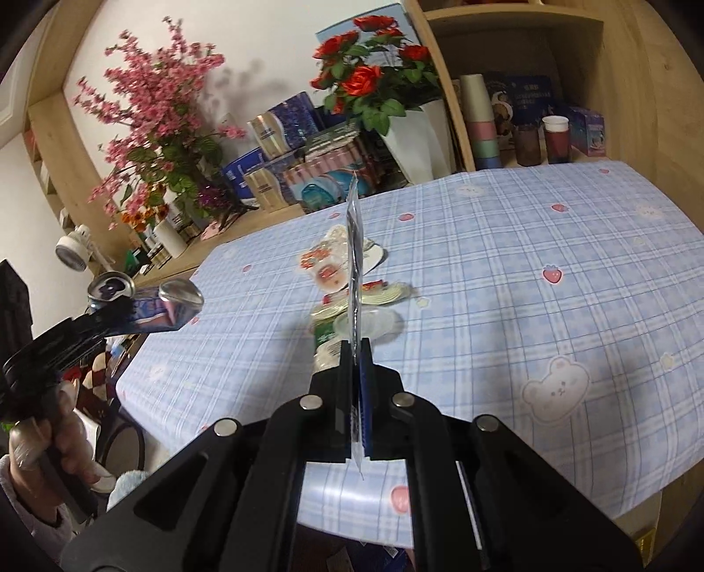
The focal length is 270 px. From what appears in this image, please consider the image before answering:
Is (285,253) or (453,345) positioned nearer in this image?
(453,345)

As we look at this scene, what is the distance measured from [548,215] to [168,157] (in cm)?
118.4

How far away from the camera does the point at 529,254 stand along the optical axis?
286mm

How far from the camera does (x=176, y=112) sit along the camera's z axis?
714 mm

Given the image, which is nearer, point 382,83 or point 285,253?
point 382,83

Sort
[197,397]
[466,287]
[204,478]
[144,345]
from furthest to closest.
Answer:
[144,345]
[197,397]
[466,287]
[204,478]

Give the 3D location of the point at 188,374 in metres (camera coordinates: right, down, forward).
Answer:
(-0.270, 0.152, 0.370)

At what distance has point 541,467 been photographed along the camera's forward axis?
4.4 cm

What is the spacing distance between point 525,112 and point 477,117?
0.302 m

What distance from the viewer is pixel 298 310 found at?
382 mm

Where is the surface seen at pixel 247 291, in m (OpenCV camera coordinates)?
(-0.201, 0.017, 0.490)

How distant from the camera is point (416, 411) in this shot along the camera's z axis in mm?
71

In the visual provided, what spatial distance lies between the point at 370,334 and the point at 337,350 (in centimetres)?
5.1

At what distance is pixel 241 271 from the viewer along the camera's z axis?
571mm

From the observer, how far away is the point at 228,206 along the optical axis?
1.051 meters

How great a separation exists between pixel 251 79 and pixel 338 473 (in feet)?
3.731

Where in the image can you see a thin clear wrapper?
(354, 247)

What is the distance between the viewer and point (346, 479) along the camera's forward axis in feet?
0.607
